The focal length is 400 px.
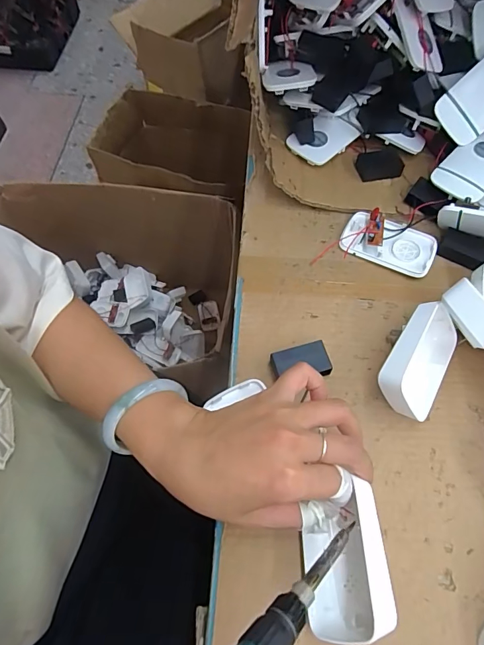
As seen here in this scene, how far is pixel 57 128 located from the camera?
1.643 m

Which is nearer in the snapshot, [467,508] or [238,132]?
[467,508]

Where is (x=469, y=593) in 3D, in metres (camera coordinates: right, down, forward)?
(0.166, 0.194, 0.279)

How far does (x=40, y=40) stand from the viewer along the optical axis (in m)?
1.782

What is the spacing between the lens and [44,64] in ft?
5.894

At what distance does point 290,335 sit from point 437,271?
0.173m

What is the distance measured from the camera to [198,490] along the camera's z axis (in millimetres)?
254

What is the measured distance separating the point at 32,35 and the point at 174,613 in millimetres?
2166

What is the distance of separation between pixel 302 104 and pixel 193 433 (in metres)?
0.368

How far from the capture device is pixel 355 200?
440mm

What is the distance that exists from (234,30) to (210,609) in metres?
0.415

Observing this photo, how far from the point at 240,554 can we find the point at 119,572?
197 millimetres

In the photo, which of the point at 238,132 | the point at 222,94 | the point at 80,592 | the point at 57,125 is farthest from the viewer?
the point at 57,125

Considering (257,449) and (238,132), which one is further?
(238,132)

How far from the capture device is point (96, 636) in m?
0.402

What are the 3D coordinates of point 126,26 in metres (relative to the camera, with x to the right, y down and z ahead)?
(-0.362, -0.970, 1.347)

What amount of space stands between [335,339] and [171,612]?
1.029 feet

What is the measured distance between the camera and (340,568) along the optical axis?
287 millimetres

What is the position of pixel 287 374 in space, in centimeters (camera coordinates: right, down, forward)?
(3.5, 3.5, 28.4)

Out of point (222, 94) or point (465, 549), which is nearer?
point (465, 549)

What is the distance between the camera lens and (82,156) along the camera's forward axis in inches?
62.07

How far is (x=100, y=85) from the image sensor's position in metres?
1.770

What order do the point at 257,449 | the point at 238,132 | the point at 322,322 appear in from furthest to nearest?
1. the point at 238,132
2. the point at 322,322
3. the point at 257,449
